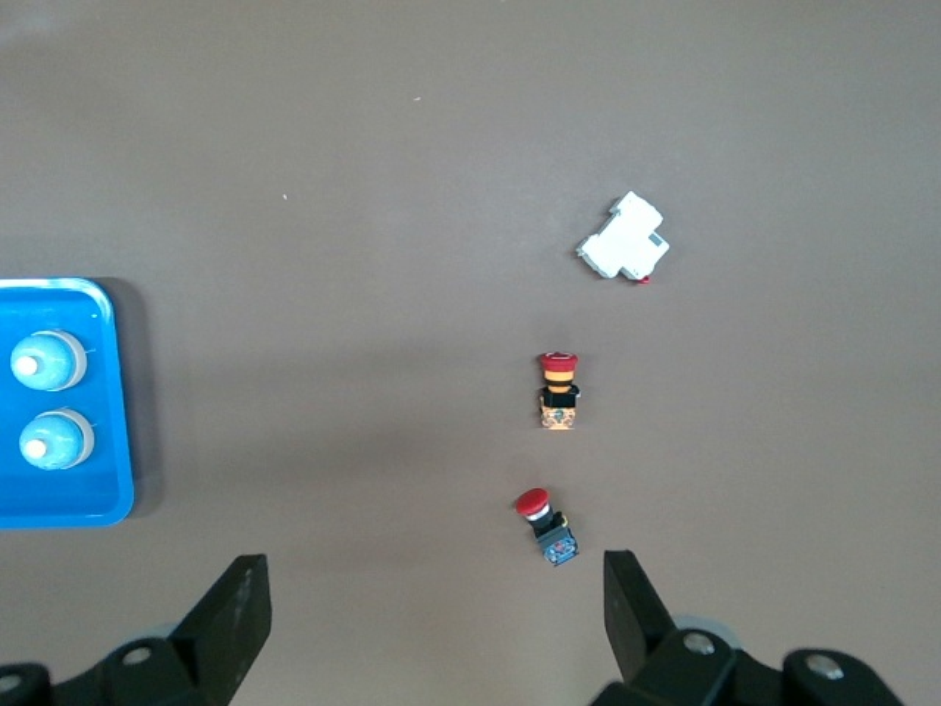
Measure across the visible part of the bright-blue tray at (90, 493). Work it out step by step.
Physical span: about 26.6 cm
Opposite edges: (66, 278), (66, 527)
Span in the image = 527 - 278 = 249 px
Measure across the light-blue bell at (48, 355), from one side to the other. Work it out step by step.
Physical span: about 6.0 cm
Opposite edges: (48, 331), (48, 390)
Span in the image = 390 - 331 = 59 px
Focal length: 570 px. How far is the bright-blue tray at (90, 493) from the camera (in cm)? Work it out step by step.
Distance from the camera = focal length * physical span / span in the image = 570 * 26.6 / 249 = 60.9 cm
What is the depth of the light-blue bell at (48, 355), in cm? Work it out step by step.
Distance from the camera = focal length * physical span / span in the image = 570 * 6.0 / 59 = 58.0 cm
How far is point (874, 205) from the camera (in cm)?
58.3
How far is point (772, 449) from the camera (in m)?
0.620
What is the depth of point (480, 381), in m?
0.610
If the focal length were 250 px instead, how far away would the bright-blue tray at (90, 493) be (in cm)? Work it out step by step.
Distance from the camera = focal length * physical span / span in the image = 250 * 26.6 / 249 = 26.7 cm
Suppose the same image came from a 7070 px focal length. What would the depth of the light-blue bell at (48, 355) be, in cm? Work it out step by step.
Distance from the camera = focal length * physical span / span in the image = 7070 * 6.0 / 59 = 719.0 cm
